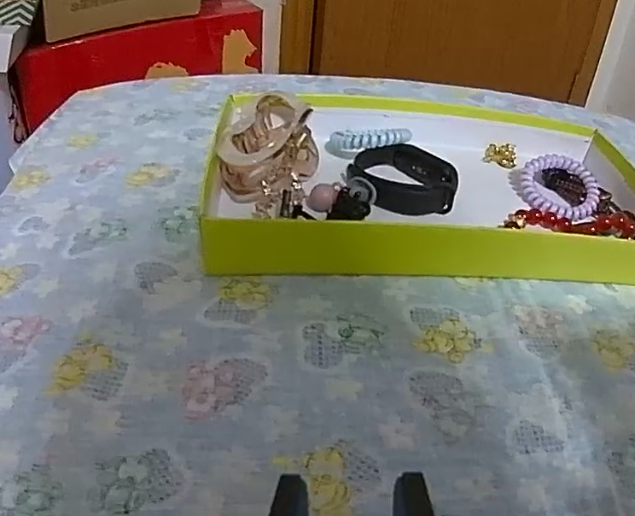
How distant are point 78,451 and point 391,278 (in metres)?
0.164

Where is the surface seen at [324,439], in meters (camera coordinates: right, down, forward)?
(0.002, 0.066, 0.184)

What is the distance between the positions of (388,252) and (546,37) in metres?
1.233

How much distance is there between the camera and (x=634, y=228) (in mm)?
269

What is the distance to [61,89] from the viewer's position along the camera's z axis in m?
0.718

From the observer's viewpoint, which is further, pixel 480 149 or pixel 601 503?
pixel 480 149

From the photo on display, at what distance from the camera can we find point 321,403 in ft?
0.643

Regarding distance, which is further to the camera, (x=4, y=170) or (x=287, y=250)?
(x=4, y=170)

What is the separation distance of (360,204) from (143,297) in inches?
4.80

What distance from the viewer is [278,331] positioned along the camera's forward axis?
224 millimetres

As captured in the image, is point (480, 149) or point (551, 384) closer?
point (551, 384)

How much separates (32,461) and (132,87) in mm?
370

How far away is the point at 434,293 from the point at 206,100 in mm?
272

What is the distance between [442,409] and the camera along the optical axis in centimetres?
19.6

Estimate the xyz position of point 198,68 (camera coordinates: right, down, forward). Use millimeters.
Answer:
(-195, -316, 811)

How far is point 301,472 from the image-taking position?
174 millimetres

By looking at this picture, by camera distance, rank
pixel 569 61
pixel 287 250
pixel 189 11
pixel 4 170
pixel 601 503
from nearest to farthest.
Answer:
pixel 601 503 → pixel 287 250 → pixel 4 170 → pixel 189 11 → pixel 569 61

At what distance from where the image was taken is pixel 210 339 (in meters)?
0.219

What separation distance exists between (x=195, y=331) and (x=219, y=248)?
4.2cm

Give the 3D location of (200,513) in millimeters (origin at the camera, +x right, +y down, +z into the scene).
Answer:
(-41, 84, 158)

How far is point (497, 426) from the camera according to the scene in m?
0.191

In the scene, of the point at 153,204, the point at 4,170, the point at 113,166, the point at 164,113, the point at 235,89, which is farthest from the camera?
the point at 4,170

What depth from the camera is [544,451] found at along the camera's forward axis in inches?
7.16
